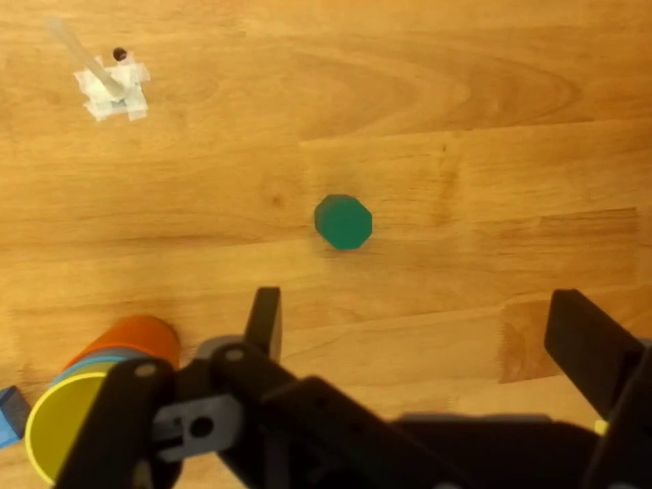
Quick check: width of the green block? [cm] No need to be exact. 4
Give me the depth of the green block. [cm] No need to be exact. 36
